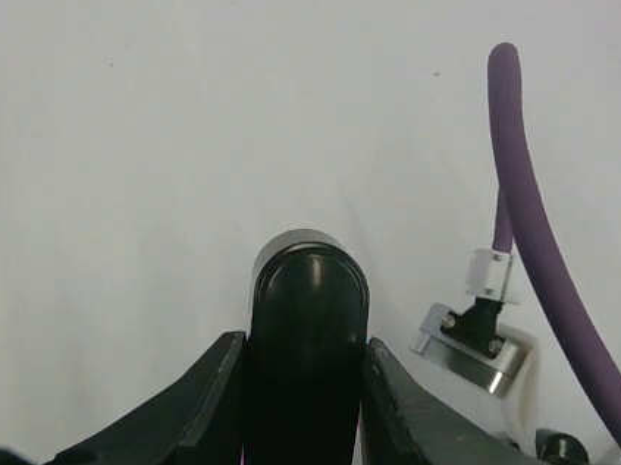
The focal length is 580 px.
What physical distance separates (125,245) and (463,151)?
257 millimetres

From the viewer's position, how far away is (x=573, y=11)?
550 millimetres

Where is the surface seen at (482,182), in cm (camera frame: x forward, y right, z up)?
(43.4, 12.7, 3.6)

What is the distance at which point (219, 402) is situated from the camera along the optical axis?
101 millimetres

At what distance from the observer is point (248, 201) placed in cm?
38.7

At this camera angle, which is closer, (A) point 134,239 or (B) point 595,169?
(A) point 134,239

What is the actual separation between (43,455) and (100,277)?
105 millimetres

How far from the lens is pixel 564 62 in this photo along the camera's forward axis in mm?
515

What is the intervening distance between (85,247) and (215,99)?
14.5 cm

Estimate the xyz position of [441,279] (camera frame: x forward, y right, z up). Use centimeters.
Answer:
(38.9, 8.8, -3.2)

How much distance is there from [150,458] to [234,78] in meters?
0.393

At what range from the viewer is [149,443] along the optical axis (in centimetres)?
7.8

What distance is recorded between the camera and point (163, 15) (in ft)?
1.475

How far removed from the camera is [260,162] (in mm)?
404

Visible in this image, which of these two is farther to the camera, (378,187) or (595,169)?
(595,169)

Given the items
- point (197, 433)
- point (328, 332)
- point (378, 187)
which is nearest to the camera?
point (197, 433)

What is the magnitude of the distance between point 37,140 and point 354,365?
32.8 centimetres

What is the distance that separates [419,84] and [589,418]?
0.904ft

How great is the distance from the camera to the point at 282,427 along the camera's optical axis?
0.127 m

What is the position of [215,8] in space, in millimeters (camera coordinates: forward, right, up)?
(463, -75, 176)

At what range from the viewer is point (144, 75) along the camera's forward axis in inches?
16.51

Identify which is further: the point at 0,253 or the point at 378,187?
the point at 378,187

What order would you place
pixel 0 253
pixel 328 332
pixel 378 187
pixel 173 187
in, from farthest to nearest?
pixel 378 187 > pixel 173 187 > pixel 0 253 > pixel 328 332
